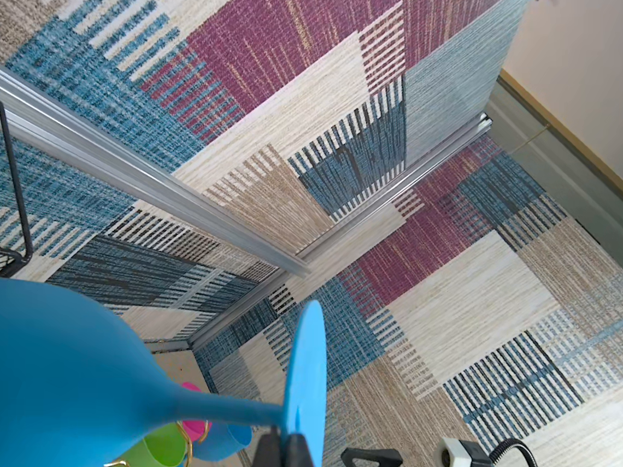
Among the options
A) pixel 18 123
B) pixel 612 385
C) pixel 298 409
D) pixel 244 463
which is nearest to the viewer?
pixel 298 409

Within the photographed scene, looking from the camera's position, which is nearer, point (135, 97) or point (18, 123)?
point (18, 123)

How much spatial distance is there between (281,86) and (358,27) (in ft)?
0.355

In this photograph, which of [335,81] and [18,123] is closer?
[18,123]

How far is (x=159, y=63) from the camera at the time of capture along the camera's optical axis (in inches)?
13.17

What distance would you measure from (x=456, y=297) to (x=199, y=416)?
2.792ft

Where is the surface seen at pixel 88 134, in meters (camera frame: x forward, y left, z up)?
(0.304, 0.192, 0.080)

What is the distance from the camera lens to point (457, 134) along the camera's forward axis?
0.935 m

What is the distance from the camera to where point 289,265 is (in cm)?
83.4

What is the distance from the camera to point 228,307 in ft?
3.295

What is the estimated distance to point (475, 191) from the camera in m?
0.925

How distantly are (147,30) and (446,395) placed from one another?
862 millimetres

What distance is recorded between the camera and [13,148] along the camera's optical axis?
322mm

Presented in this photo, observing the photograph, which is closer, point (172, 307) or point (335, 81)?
point (335, 81)

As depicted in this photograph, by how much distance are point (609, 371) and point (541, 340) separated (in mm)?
122

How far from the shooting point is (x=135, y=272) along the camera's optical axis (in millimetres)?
608

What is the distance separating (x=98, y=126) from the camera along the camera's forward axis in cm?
35.3

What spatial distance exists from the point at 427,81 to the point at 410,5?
18.5 centimetres

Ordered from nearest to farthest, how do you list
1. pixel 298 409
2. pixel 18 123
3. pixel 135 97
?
pixel 298 409 < pixel 18 123 < pixel 135 97

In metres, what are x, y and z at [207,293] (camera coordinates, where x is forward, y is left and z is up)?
(0.853, 0.251, -0.133)

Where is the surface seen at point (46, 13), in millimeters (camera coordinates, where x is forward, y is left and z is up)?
(255, 192, 148)

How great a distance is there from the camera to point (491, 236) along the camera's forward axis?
2.924 feet

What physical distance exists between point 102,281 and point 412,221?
70.9 cm
